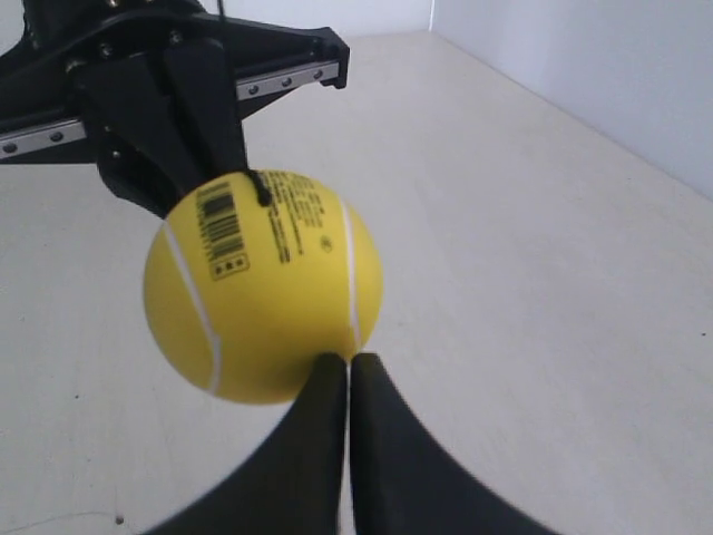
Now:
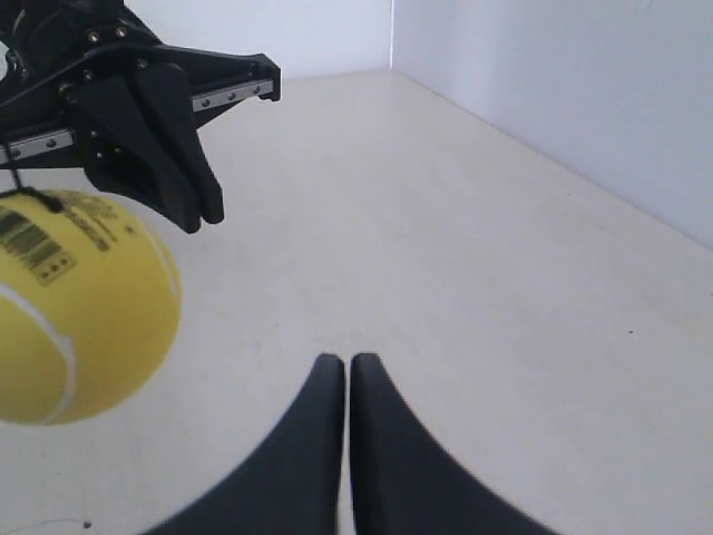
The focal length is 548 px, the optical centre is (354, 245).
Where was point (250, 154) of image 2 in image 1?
[283, 119]
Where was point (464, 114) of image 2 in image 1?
[509, 83]
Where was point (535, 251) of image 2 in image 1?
[592, 238]
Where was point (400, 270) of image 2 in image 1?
[446, 253]
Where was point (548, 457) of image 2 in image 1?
[616, 472]
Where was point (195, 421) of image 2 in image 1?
[232, 410]
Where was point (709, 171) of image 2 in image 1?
out of view
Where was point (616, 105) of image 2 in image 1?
[688, 81]
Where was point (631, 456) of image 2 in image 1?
[706, 475]
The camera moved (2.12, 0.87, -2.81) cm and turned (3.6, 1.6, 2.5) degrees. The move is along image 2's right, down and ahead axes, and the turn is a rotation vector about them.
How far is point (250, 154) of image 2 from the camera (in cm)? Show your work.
Match in image 1: (283, 119)
Lens distortion: small
With the camera's turn undone = (283, 119) rotated by (-3.6, -1.6, -2.5) degrees = (264, 158)
Parallax in x = 264 - 250 = 14 px
Pixels from centre = 264 - 354 = -90 px
Depth = (focal length * move right - pixels from centre * move ahead) / parallax = (548 * 2.12 - (-90) * (-2.81)) / 14 = (1161.76 - 252.9) / 14 = 908.86 / 14 = 64.9 cm
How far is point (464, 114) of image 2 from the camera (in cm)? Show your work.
Match in image 1: (509, 83)
Lens distortion: small
With the camera's turn undone = (509, 83) rotated by (-3.6, -1.6, -2.5) degrees = (484, 115)
Parallax in x = 484 - 464 = 20 px
Pixels from centre = 484 - 354 = 130 px
Depth = (focal length * move right - pixels from centre * move ahead) / parallax = (548 * 2.12 - 130 * (-2.81)) / 20 = (1161.76 - (-365.3)) / 20 = 1527.06 / 20 = 76.4 cm
